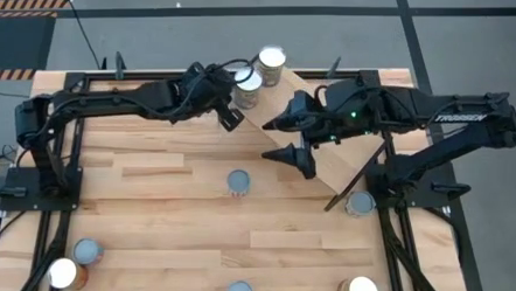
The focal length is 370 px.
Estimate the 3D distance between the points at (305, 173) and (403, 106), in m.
0.195
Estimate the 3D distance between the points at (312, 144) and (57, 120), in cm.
47.1
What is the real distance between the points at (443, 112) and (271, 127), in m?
0.304
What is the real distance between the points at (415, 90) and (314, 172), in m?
0.220
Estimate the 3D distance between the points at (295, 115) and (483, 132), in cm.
39.7
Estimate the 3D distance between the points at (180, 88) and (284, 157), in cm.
25.2
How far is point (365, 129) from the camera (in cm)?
64.4
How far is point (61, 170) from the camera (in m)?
0.909
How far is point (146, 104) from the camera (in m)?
0.723
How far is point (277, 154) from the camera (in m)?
0.691
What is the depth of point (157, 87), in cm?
74.6
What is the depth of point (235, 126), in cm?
86.6
